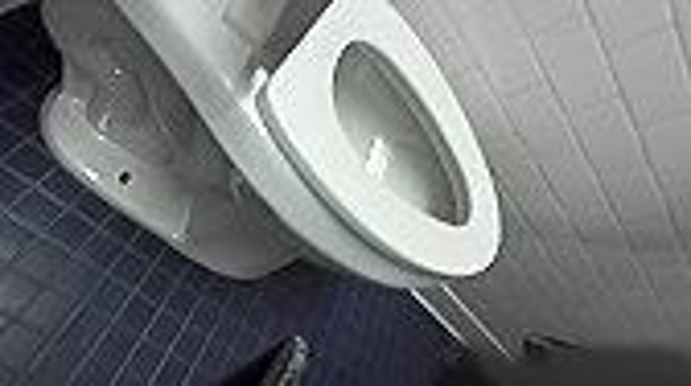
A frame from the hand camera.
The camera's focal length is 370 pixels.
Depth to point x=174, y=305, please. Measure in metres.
Approx. 0.661 m.
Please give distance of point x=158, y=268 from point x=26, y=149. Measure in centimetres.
Approx. 27.6 cm.
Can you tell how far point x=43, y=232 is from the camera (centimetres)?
Approx. 56.8 cm.
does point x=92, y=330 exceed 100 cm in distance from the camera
No.
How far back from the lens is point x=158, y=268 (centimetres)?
Approx. 66.1 cm.
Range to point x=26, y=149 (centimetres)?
Approx. 57.6 cm.
